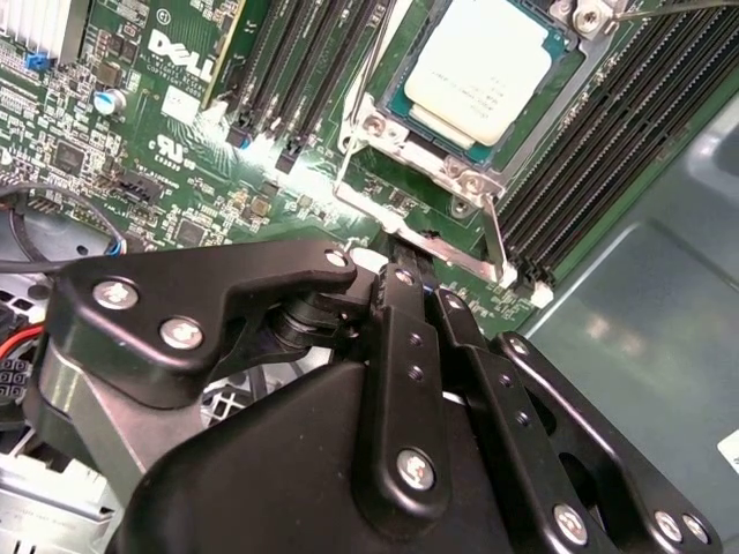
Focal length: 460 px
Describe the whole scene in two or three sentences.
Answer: A black multi-fingered robot gripper reaches over a green circuit board inside a metal enclosure. A processor with a silvery lid sits in a socket near the top, with rows of long black slots on either side. A smooth grey metal surface is visible on the right.
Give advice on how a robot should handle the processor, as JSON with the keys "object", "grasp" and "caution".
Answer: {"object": "processor", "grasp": "hold it lightly by opposite edges and lift it straight up once it is unlatched", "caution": "avoid touching the contacts underneath or scraping the socket"}
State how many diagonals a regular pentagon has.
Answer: A regular pentagon has five diagonals.
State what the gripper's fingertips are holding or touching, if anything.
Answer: Apparently the metal bar beside the socket
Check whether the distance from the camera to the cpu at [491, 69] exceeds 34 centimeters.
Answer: No.
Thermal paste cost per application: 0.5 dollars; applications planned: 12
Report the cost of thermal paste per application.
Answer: 0.5 dollars
